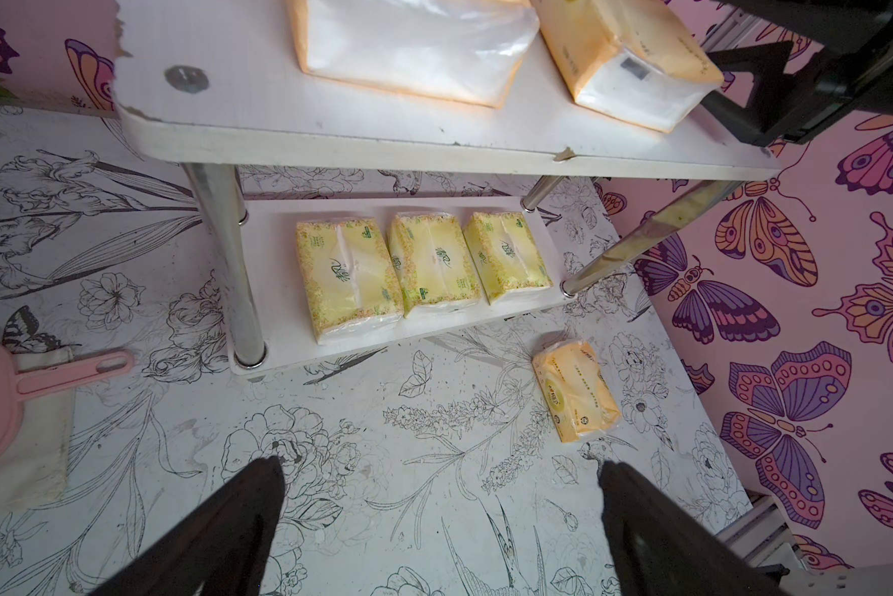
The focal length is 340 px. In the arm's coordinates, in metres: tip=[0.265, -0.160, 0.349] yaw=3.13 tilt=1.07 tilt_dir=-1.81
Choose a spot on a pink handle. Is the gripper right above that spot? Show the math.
Pink handle: pixel (40, 382)
Where the gripper would land: (321, 502)
Gap right in the picture ≈ -0.266 m
Gap up in the picture ≈ 0.086 m
Picture right, in the arm's axes = (cos(yaw), sin(yaw)) = (cos(3.13), sin(3.13)) = (-1.000, 0.012)
Picture up, in the arm's axes = (-sin(yaw), cos(yaw)) = (-0.012, -1.000)
Move = gap right * picture right + gap up * picture up = -0.266 * (-1.000, 0.012) + 0.086 * (-0.012, -1.000) = (0.265, -0.089) m
Goal = tip + move = (0.265, -0.160) + (0.265, -0.089) = (0.530, -0.249) m
Distance to move = sqrt(0.265^2 + (-0.089)^2) = 0.280 m
Lined up (within 0.02 m)? 0.280 >= 0.02, so no
